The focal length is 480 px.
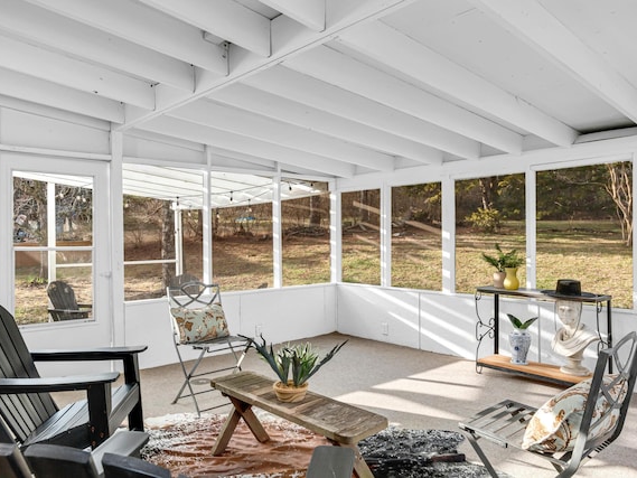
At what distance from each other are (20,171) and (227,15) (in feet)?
9.05

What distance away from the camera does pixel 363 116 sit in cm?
398

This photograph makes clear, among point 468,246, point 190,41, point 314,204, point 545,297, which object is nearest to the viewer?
point 190,41

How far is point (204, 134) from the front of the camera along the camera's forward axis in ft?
15.9

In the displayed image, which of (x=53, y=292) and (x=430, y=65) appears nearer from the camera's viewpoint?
(x=430, y=65)

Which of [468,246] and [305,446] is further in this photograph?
[468,246]

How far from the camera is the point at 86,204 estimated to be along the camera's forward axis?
14.8ft

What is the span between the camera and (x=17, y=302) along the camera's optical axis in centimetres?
412

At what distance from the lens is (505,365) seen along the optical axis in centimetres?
457

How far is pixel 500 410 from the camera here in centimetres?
275

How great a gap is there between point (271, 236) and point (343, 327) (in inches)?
76.4

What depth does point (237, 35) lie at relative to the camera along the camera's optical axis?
8.31ft

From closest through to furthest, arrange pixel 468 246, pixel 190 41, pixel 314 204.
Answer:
pixel 190 41 → pixel 468 246 → pixel 314 204

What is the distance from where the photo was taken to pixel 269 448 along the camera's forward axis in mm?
3032

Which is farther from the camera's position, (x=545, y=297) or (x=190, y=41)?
(x=545, y=297)

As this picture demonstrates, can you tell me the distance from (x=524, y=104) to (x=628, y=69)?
79 centimetres

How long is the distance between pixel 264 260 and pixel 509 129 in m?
4.55

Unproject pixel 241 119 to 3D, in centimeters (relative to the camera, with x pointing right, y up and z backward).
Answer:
(-73, 112, -445)

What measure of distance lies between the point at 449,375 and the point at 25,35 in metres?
4.38

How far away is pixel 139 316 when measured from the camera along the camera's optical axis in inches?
190

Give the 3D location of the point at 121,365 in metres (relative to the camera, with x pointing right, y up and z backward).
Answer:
(-1.95, -1.25, -4.66)

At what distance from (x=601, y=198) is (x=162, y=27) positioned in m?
4.30

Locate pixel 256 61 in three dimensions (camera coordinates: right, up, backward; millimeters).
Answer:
(-367, 1060, -2831)
